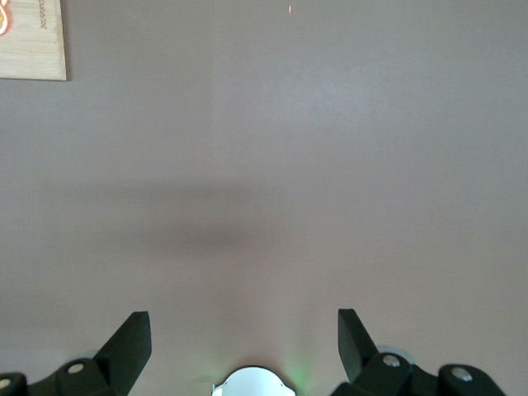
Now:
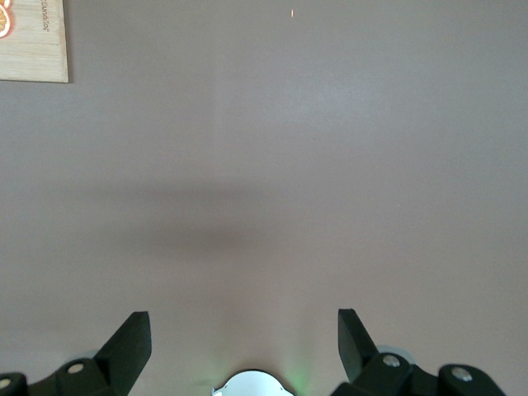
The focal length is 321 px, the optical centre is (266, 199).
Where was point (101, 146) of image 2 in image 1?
[99, 144]
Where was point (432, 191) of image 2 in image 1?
[432, 187]
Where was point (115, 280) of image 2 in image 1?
[115, 277]
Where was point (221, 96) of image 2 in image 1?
[219, 93]
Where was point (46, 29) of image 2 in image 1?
[44, 26]
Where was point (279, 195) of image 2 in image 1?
[278, 192]
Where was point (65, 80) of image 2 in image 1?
[63, 78]
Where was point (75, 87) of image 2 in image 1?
[73, 85]
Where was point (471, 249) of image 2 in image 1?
[471, 245]
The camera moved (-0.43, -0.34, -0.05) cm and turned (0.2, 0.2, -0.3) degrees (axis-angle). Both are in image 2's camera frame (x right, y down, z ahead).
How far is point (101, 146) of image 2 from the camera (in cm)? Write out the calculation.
In image 1: (99, 144)
Lens distortion: small
Without the rotation = (99, 144) rotated by (-0.2, -0.2, 0.3) degrees = (98, 144)
Disparity in x = 98 - 101 = -3 px, too small to triangulate
Depth by eye ≈ 63.4 cm
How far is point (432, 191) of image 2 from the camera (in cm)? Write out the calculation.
In image 1: (432, 187)
Lens distortion: small
Without the rotation = (432, 187) rotated by (-0.2, -0.2, 0.3) degrees = (431, 189)
Disparity in y = 189 - 191 = -2 px, too small to triangulate
Depth by eye ≈ 63.7 cm
